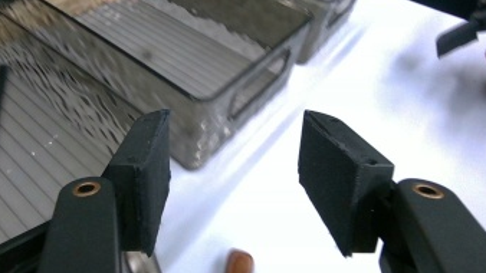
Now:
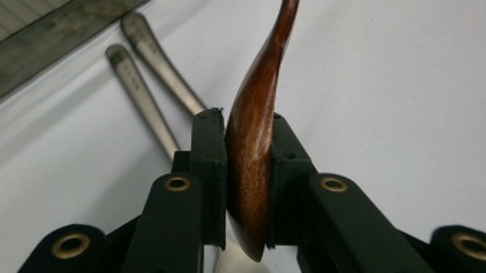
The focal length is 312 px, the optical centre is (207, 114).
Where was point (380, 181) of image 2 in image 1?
out of view
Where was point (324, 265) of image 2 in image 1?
on the gripper
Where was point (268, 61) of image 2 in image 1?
moved
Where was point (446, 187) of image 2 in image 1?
out of view
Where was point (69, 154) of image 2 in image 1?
out of view
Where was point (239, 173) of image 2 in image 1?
moved
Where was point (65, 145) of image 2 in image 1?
out of view
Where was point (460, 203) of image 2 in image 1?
out of view
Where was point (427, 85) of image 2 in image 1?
out of view
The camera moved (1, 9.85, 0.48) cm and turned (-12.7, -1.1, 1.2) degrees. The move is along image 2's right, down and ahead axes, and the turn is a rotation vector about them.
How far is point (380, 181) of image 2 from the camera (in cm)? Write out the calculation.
In image 1: out of view, so can't triangulate
Estimated depth: about 16.0 cm
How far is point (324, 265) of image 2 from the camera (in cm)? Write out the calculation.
In image 1: it moves with the camera, so can't triangulate
Estimated depth: about 6.3 cm
